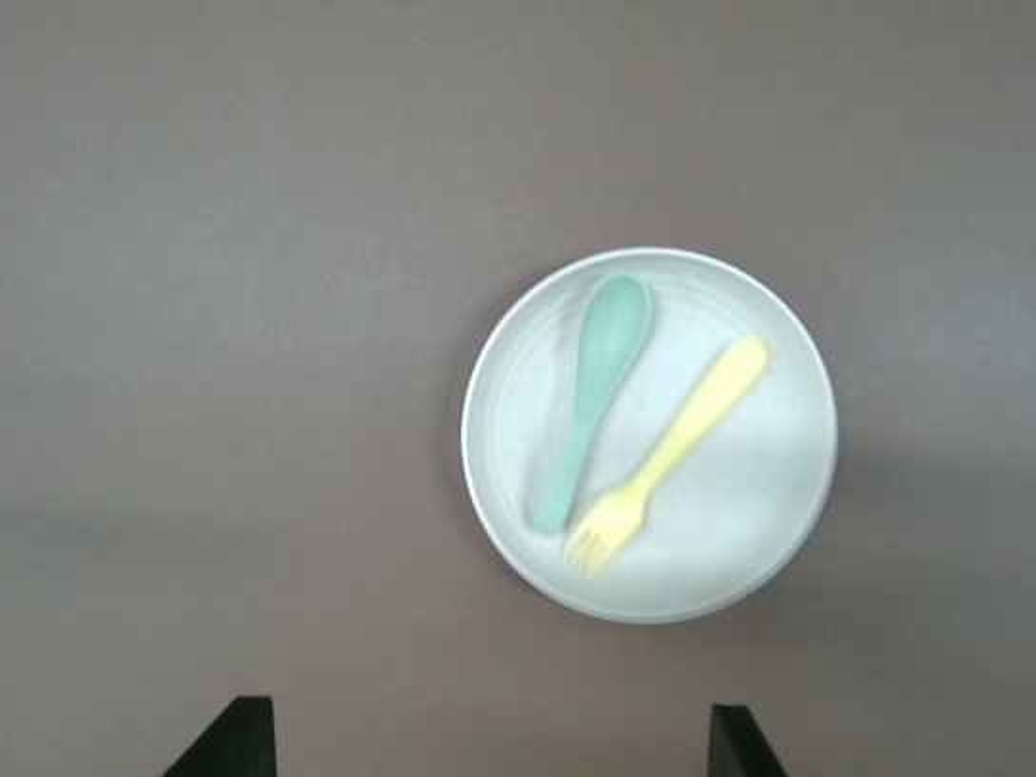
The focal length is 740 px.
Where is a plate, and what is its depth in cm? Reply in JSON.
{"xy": [734, 513], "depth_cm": 41.8}
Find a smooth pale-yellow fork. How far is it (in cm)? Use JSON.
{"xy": [612, 522], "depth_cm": 41.2}
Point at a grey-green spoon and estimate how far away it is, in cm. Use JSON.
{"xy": [616, 322], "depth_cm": 39.2}
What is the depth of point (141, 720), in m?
0.439
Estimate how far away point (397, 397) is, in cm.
41.5
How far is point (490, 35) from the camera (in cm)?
38.9
